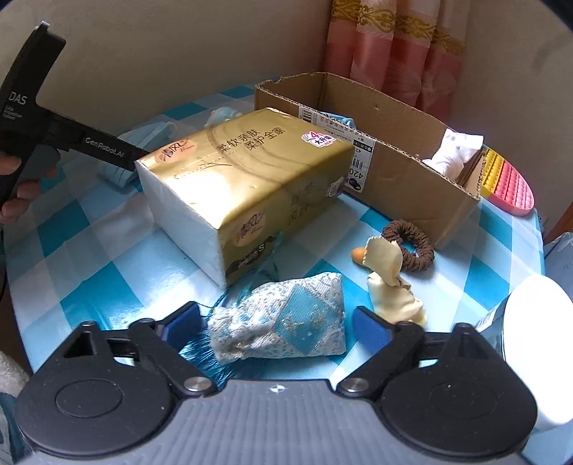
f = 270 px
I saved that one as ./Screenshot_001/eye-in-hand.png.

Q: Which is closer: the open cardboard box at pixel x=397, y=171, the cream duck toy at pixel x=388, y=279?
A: It looks like the cream duck toy is nearer.
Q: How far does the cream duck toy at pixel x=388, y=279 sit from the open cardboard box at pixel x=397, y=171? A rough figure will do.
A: I get 94 millimeters.
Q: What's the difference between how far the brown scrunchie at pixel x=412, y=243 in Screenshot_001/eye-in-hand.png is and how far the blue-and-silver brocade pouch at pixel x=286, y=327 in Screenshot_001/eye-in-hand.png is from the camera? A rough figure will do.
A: The brown scrunchie at pixel x=412, y=243 in Screenshot_001/eye-in-hand.png is 86 millimeters farther back.
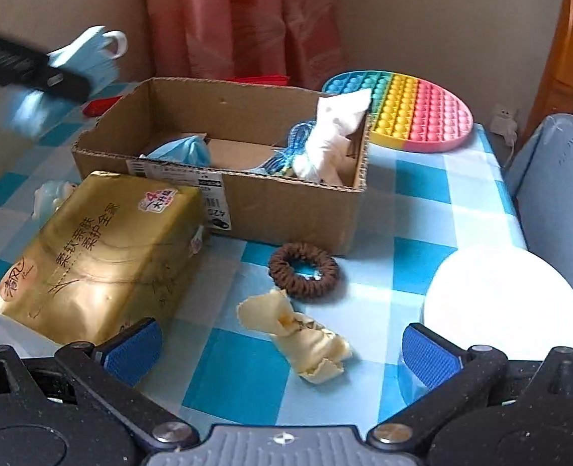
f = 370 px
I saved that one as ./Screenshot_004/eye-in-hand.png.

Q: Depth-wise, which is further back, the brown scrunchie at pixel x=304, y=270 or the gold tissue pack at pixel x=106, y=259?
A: The brown scrunchie, it's more distant.
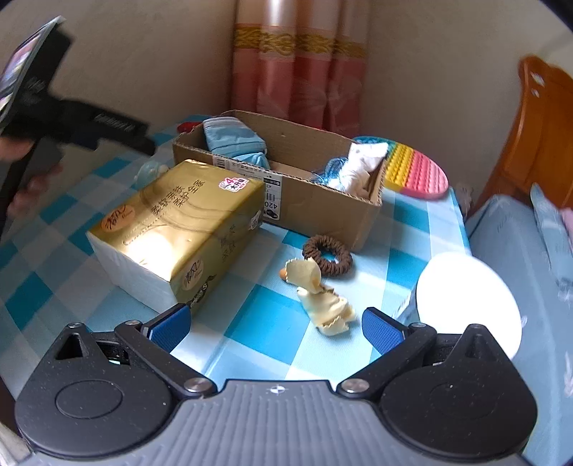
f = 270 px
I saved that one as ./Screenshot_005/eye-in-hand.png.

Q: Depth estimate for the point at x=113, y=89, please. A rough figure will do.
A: The depth is 309 millimeters.
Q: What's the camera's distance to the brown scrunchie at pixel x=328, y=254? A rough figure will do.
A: 260 millimeters from the camera.
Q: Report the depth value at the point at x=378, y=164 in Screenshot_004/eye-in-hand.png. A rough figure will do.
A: The point at x=378, y=164 in Screenshot_004/eye-in-hand.png sits about 366 millimeters away.
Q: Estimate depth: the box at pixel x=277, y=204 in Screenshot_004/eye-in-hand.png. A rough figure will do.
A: It's roughly 250 millimeters from the lens.
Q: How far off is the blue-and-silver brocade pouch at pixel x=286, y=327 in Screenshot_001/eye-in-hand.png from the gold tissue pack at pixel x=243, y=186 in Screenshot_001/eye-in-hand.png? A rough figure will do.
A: Best guess: 78 millimeters.
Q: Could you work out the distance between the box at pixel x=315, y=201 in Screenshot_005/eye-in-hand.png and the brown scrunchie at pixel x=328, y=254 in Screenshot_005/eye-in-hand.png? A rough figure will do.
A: 55 millimeters or so.
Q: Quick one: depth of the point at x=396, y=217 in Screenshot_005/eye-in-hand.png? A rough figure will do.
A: 327 millimeters from the camera.
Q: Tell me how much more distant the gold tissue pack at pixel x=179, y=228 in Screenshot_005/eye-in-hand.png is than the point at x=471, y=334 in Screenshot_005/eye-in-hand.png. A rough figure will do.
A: 108 millimeters farther.
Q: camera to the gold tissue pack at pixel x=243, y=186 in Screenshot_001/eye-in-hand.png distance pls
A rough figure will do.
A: That's 144 millimeters.
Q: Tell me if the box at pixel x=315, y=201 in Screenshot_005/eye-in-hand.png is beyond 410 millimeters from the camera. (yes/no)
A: no
